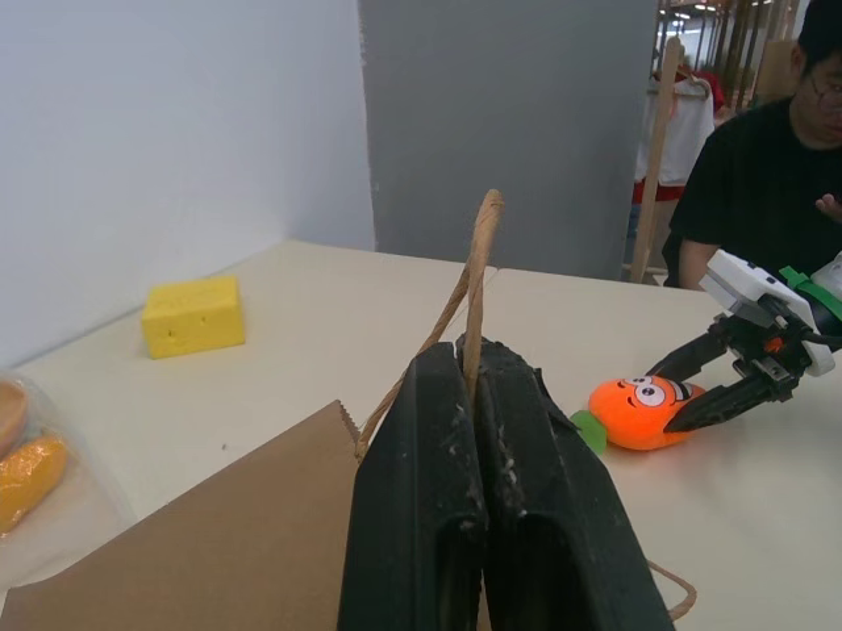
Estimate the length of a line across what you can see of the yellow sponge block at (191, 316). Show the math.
Real span ~ 10.6 cm
Edge pixels: (142, 324), (241, 309)
Span in the image = sqrt((241 - 142)**2 + (324 - 309)**2) = 100 px
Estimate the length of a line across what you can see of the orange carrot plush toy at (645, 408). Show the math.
Real span ~ 5.4 cm
Edge pixels: (645, 377), (645, 450)
Span in the image = 450 - 377 = 73 px
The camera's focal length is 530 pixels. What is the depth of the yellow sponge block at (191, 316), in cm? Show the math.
Distance from the camera = focal length * real span / span in the image = 530 * 10.6 / 100 = 56.2 cm
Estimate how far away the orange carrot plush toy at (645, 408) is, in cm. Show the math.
Distance from the camera = focal length * real span / span in the image = 530 * 5.4 / 73 = 39.2 cm
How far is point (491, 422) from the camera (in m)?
0.07
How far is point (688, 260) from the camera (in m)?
0.95
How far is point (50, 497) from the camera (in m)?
0.38
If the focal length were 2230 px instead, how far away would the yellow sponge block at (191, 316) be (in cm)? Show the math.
Distance from the camera = focal length * real span / span in the image = 2230 * 10.6 / 100 = 236.4 cm
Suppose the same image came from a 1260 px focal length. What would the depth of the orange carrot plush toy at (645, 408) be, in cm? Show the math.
Distance from the camera = focal length * real span / span in the image = 1260 * 5.4 / 73 = 93.2 cm
